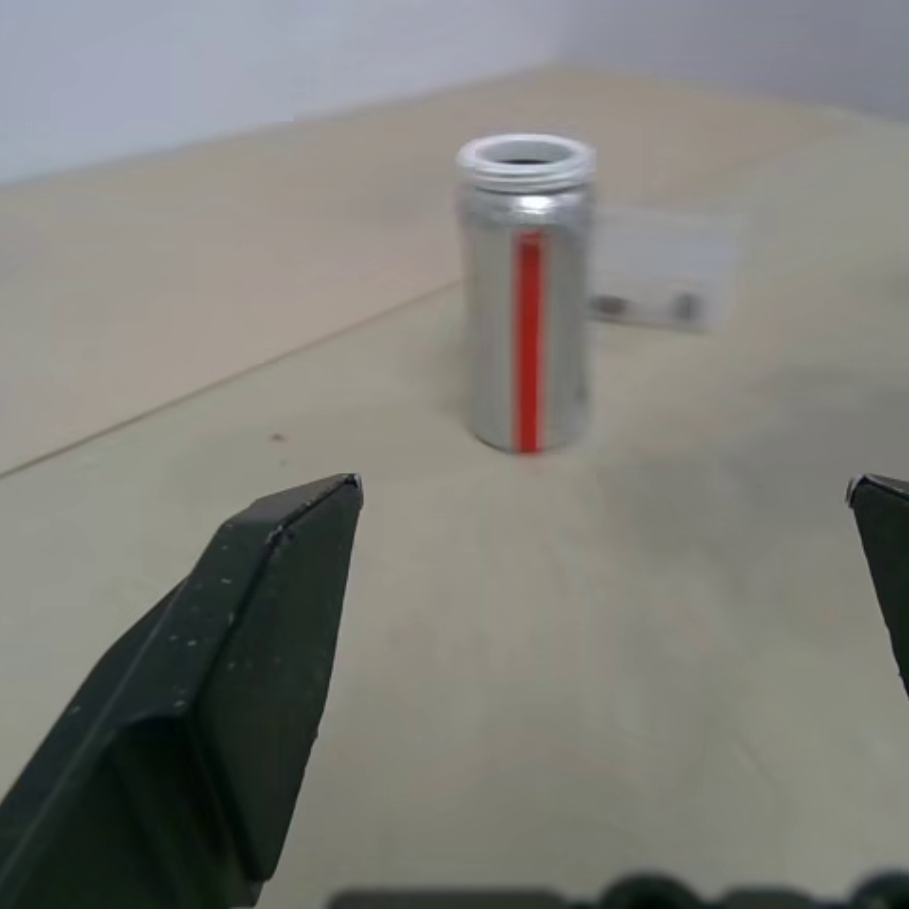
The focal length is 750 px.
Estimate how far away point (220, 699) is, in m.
0.061
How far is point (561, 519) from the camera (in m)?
0.266
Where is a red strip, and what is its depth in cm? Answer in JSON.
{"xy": [529, 247], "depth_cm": 25.5}
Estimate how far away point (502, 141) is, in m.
0.265
